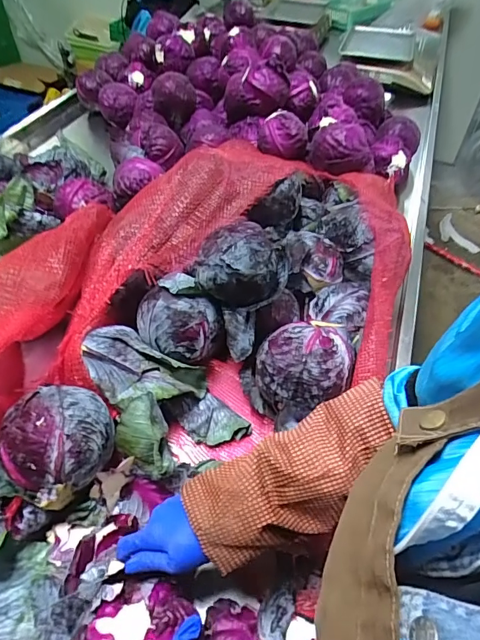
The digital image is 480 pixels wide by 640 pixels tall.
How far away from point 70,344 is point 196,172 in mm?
341

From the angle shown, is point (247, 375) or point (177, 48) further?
point (177, 48)

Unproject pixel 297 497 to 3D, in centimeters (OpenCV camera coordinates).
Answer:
(5.2, 16.0, 39.8)

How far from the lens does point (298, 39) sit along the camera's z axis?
54.40 inches

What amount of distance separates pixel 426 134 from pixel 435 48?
43.4cm

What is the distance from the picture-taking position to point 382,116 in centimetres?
108.2

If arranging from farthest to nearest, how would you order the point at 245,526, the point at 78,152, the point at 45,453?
the point at 78,152 > the point at 45,453 > the point at 245,526

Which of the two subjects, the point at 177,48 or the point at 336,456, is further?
the point at 177,48

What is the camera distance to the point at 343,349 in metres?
0.61

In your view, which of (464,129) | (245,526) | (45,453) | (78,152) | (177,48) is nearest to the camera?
(245,526)

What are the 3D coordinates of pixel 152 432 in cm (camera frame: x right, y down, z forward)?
(-10.6, 13.6, 53.1)

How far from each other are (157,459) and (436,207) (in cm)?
201.8

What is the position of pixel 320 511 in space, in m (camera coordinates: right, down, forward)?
(0.074, 0.176, 0.405)

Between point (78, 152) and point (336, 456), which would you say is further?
point (78, 152)

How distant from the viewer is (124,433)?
53.3 centimetres

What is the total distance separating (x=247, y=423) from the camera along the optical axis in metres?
0.65

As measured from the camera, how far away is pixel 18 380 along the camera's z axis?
70.1 centimetres

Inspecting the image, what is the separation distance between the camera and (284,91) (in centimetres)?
101.6

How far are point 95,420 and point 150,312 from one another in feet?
0.61

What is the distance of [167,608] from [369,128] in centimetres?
105.0

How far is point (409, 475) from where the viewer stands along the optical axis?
0.806 feet

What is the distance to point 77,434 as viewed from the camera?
0.51 meters

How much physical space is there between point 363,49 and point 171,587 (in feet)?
4.66
